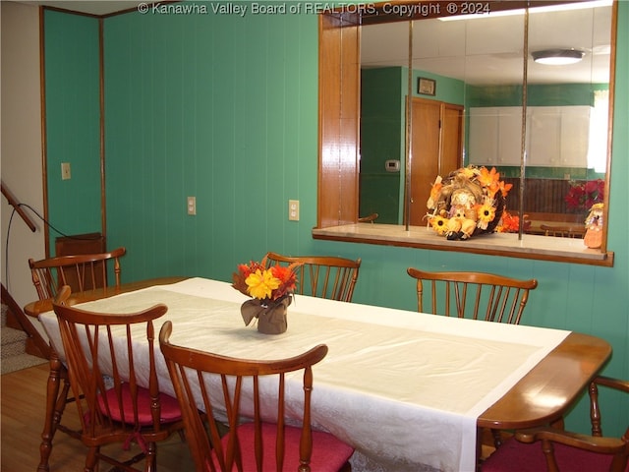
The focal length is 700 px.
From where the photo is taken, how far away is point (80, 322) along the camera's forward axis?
2182 millimetres

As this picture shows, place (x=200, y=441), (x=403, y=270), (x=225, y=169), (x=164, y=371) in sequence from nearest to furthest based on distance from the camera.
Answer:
1. (x=200, y=441)
2. (x=164, y=371)
3. (x=403, y=270)
4. (x=225, y=169)

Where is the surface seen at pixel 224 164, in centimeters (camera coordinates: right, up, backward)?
(-53, 42, -410)

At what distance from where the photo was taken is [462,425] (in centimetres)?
167

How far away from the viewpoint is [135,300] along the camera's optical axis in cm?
293

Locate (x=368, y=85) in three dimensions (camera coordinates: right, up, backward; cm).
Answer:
(29, 81, -373)

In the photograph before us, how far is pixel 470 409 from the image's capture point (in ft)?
5.65

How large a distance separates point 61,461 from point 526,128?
256 centimetres

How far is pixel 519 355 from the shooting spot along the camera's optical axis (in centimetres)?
216

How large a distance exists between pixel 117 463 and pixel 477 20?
2.50 metres

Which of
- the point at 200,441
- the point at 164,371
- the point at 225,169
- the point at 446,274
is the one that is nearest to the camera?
the point at 200,441

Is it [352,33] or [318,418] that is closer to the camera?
[318,418]

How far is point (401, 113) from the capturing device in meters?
3.61

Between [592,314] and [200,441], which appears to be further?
[592,314]

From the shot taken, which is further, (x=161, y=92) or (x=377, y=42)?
(x=161, y=92)

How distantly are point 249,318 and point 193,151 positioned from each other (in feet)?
6.83

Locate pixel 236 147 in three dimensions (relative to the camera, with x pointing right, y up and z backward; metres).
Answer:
(-0.45, 0.52, -4.04)

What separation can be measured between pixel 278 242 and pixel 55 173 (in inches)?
65.0

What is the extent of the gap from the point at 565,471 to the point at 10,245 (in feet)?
12.9

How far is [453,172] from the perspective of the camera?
11.1ft

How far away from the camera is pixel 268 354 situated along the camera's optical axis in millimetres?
2176

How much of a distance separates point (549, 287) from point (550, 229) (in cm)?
32

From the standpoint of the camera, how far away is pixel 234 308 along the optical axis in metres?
2.81
